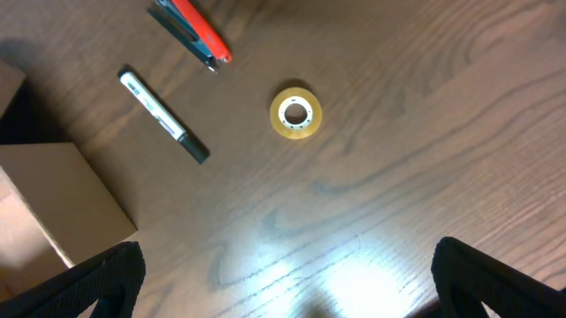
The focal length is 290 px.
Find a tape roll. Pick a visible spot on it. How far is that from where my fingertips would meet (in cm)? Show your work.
Where the fingertips would meet: pixel (279, 263), depth ≈ 9.5 cm
Tape roll: pixel (295, 95), depth ≈ 30.6 cm
Ahead = object depth − fingertip depth = 30.6 − 9.5 = 21.1 cm
Right of the fingertips ≈ 1.7 cm
Down from the fingertips ≈ -10.1 cm
Total distance = √(ahead² + right² + down²) = √(21.1² + 1.7² + (-10.1)²) = 23.5 cm
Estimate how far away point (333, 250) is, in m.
0.334
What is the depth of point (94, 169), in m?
0.344
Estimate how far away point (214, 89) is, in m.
0.326
